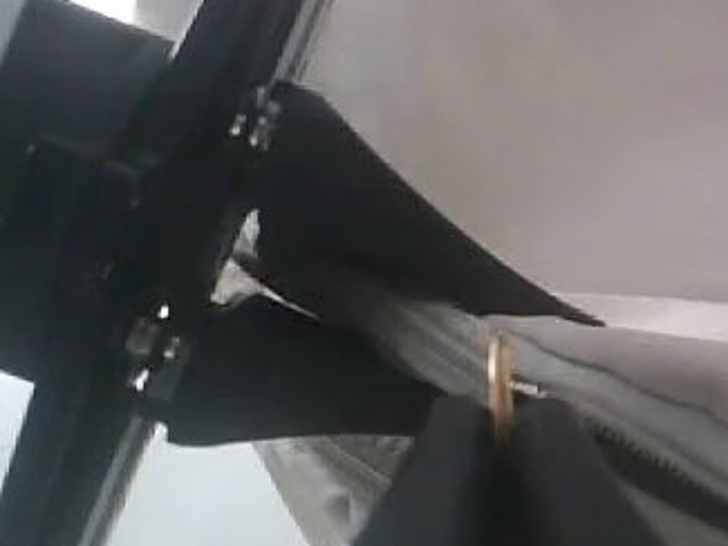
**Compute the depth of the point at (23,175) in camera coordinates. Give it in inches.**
About 7 inches.

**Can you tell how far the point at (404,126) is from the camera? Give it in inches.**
It's 11 inches away.

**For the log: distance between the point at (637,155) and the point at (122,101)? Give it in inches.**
~7 inches

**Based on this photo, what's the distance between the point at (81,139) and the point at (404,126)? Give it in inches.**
~4 inches

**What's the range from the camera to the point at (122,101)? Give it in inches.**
Close to 7 inches.

